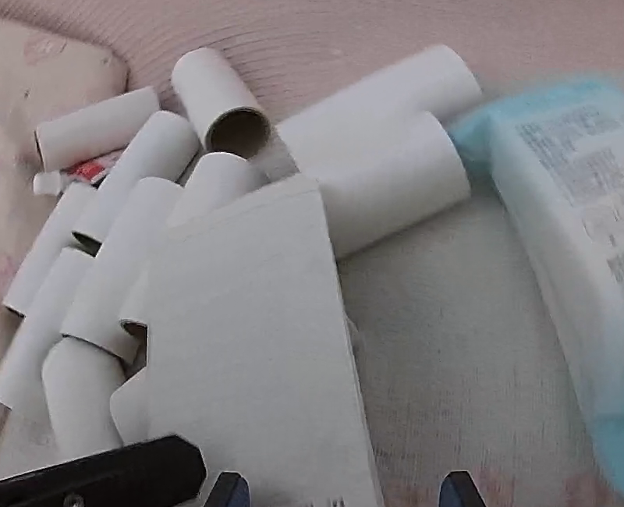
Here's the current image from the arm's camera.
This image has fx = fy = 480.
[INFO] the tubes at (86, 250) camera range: 10.6 in.
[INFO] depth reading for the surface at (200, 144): 11.7 in.
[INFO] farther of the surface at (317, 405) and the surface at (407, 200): The surface at (407, 200).
